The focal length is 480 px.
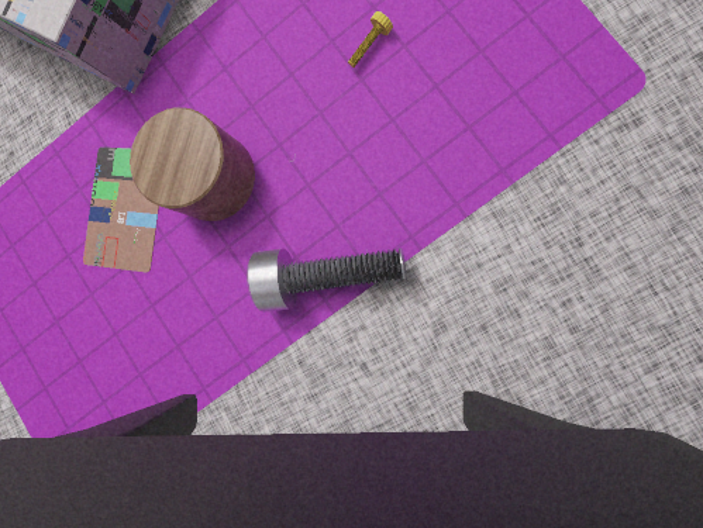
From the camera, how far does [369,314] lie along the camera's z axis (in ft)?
1.01

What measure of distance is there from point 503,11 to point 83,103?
30.0cm

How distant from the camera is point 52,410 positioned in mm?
344

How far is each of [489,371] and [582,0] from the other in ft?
0.76

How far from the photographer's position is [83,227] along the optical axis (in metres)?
0.35

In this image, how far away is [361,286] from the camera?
0.31 metres

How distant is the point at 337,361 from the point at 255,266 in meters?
0.08

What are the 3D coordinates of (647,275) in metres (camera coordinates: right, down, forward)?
(0.172, 0.007, 0.278)

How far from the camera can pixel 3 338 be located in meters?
0.36

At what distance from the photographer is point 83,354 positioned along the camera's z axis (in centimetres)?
34.2

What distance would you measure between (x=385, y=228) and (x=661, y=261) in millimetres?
162

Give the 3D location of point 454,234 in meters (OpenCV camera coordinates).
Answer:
(0.064, -0.018, 0.300)

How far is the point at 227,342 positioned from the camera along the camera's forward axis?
0.32 meters

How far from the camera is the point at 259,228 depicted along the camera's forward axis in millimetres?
324
